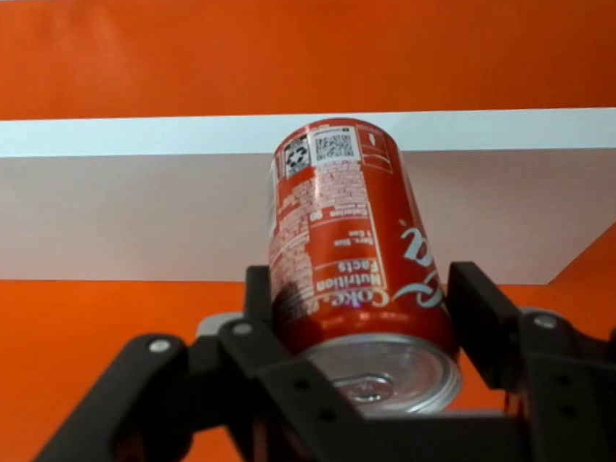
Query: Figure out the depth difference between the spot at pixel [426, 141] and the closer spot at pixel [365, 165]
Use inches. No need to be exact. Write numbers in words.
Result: Five inches
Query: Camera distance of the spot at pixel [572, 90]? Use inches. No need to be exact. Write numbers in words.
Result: Twenty-four inches
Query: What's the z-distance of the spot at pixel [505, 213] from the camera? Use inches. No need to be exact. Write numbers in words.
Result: Fourteen inches
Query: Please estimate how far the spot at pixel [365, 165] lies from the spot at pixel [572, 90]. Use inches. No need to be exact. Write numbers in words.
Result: Twenty inches
